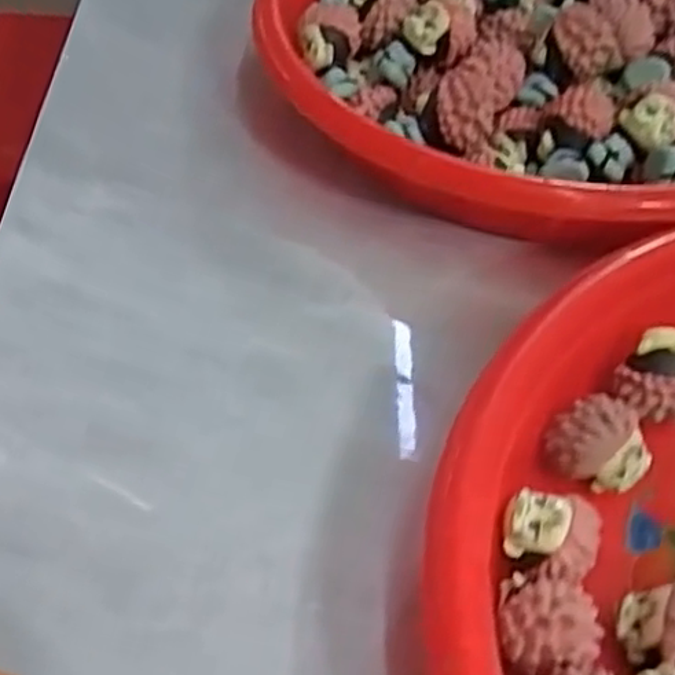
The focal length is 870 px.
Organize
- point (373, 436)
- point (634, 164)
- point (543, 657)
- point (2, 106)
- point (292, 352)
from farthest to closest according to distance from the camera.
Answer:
point (2, 106)
point (634, 164)
point (292, 352)
point (373, 436)
point (543, 657)

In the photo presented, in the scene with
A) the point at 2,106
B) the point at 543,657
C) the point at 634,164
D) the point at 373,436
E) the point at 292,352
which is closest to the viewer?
the point at 543,657

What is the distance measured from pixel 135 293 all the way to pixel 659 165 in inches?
5.60

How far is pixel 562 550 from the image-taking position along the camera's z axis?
0.557 ft

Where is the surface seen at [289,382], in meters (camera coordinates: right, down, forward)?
(-0.013, 0.012, 0.220)

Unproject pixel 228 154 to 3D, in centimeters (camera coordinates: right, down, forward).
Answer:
(-3.6, -5.8, 29.1)

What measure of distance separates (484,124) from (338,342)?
0.07m

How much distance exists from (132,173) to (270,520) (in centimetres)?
13.8

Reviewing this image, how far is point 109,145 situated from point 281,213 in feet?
0.21

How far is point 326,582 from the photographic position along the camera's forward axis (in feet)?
0.59

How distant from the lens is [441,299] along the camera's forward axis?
0.24 meters

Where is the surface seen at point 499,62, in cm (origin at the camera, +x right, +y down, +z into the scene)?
(4.4, -7.5, 26.4)

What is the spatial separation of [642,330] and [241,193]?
0.422 feet

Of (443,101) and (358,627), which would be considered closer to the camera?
(358,627)

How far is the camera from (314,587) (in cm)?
18.0

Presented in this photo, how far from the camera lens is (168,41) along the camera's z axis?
0.34m

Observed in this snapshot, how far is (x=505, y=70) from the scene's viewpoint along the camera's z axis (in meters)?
0.26

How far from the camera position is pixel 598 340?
0.689ft

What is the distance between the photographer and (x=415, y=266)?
0.840 ft

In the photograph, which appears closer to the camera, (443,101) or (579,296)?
(579,296)

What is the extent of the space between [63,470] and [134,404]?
0.085 feet

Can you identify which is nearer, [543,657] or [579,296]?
[543,657]

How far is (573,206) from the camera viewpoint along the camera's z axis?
0.763ft
